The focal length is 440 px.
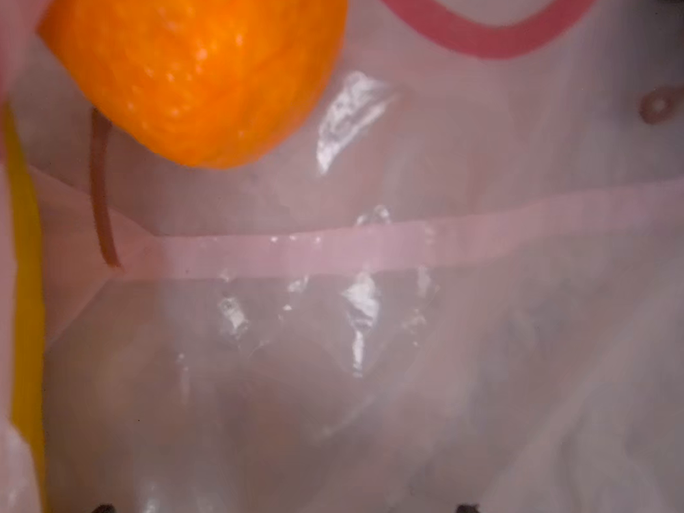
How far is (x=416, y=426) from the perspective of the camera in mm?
110

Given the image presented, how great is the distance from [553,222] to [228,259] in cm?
8.1

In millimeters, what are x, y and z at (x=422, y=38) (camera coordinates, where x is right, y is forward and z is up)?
(18, 111, 48)

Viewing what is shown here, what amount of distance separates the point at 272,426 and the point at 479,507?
0.06 metres

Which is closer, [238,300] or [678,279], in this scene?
[238,300]

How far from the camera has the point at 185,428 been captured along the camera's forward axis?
0.325 feet

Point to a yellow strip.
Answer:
(28, 266)

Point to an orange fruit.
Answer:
(197, 15)

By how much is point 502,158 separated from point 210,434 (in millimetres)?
94

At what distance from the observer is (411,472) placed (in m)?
0.11

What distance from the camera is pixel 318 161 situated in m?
0.11

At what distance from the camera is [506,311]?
116mm

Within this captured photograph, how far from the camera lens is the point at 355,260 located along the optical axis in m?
0.11

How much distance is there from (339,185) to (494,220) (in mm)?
39

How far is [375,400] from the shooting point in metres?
0.11

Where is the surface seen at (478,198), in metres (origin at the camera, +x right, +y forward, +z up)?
(0.032, 0.114, 0.013)

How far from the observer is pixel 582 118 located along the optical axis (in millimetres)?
118

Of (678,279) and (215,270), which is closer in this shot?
(215,270)
